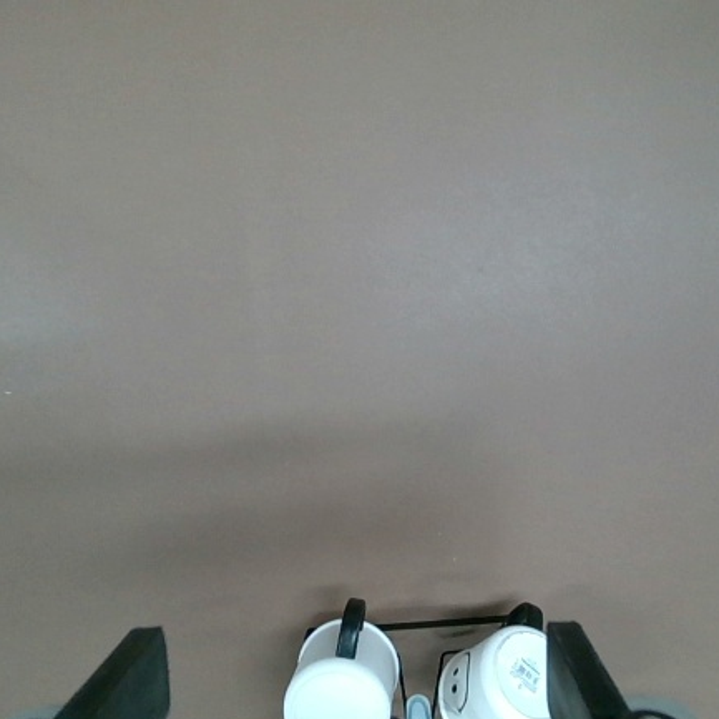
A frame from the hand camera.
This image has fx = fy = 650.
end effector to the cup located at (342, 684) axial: 32.2cm
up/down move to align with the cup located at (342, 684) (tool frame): down: 20.4cm
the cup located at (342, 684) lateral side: left
